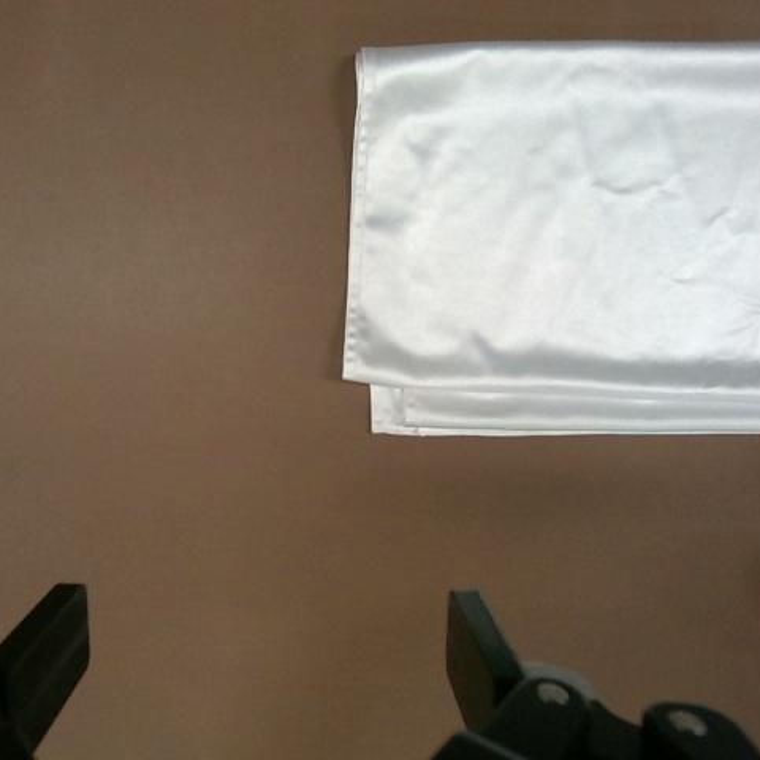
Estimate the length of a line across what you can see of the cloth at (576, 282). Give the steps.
Actual size ≈ 35.8 cm
Edge pixels: (576, 43), (576, 433)
Size in the image = 433 - 43 = 390 px
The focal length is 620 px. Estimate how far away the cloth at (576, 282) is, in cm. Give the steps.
Distance from the camera = focal length × actual size / size in the image = 620 × 35.8 / 390 = 56.9 cm
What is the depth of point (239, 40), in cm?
57.1
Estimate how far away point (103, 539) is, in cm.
61.7
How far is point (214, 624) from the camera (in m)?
0.621
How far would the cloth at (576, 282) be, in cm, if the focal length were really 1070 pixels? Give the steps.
Distance from the camera = focal length × actual size / size in the image = 1070 × 35.8 / 390 = 98.2 cm
